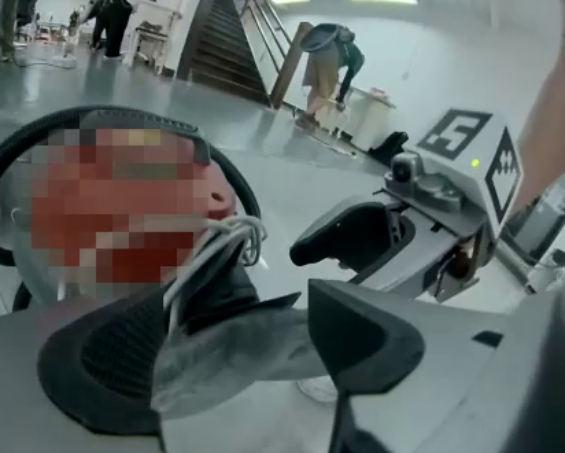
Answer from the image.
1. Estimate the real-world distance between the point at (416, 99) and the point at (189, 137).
10.9 feet.
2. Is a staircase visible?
Yes.
